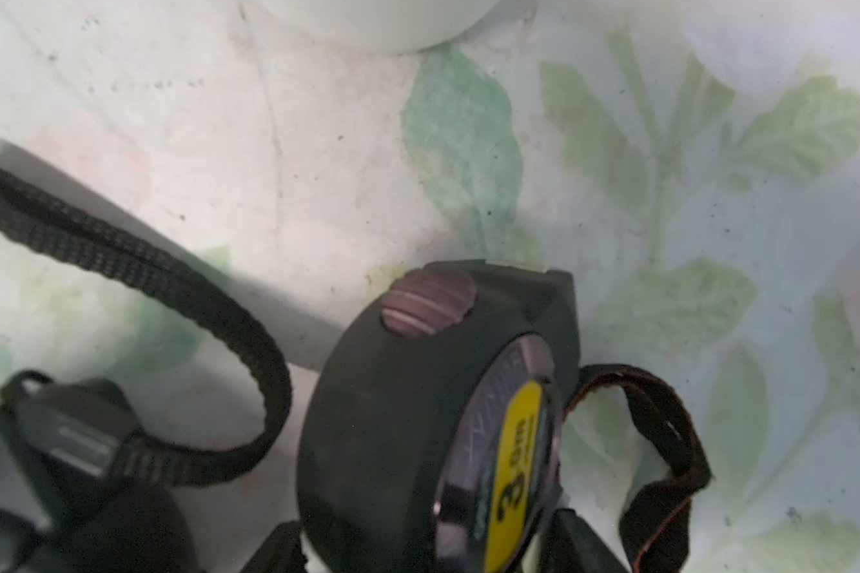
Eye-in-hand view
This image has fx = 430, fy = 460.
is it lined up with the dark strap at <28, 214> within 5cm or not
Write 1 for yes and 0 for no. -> 0
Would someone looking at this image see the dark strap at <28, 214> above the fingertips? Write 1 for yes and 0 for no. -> 1
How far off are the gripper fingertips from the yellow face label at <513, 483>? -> 26mm
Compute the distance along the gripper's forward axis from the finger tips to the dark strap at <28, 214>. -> 20mm
